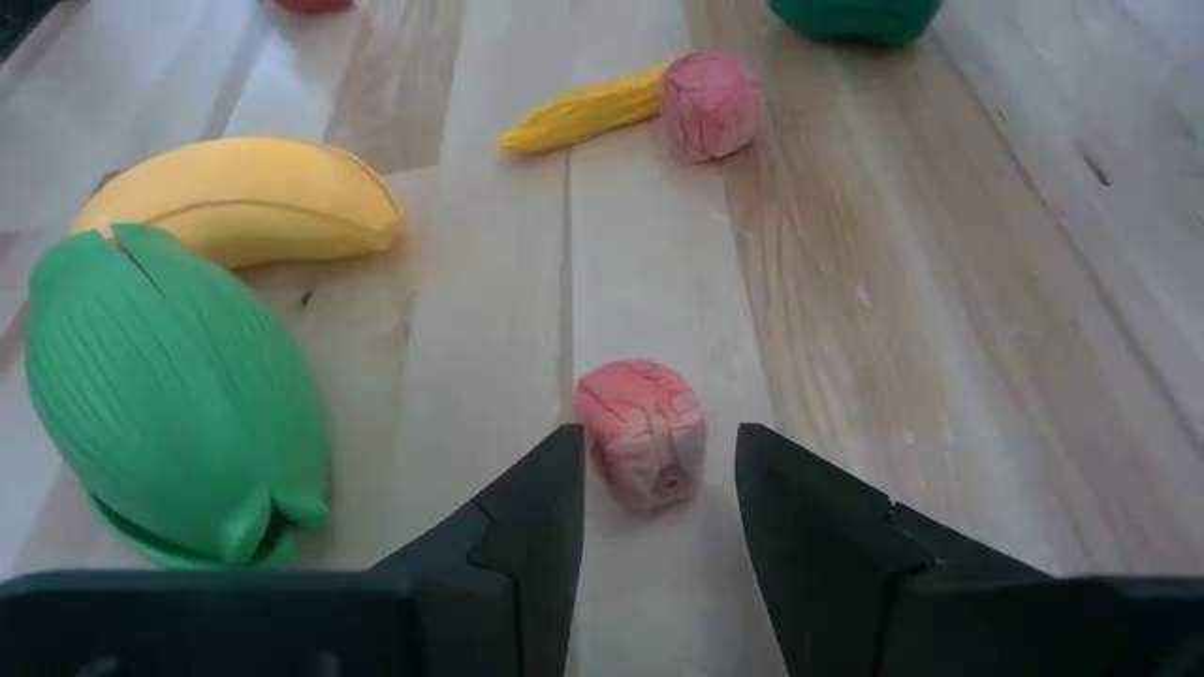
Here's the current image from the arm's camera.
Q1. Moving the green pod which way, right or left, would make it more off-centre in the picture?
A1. Left.

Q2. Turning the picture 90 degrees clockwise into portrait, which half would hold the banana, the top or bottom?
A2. Top.

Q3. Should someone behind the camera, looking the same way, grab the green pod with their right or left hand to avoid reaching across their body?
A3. Left.

